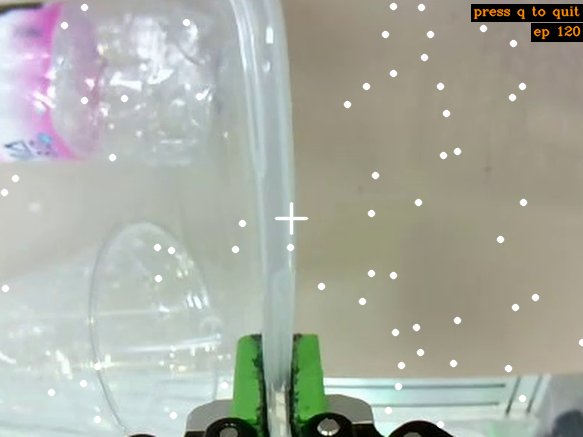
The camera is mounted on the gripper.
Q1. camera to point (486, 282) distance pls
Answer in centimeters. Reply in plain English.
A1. Depth: 37.1 centimeters.

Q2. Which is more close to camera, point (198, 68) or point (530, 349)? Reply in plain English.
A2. Looks like point (198, 68).

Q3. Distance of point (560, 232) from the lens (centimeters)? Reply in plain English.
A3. Roughly 35.3 centimeters from the viewpoint.

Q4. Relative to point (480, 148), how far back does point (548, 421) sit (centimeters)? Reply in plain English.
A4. It's 127.5 centimeters farther away.

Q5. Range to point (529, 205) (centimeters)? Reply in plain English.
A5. Estimated at 34.5 centimeters.

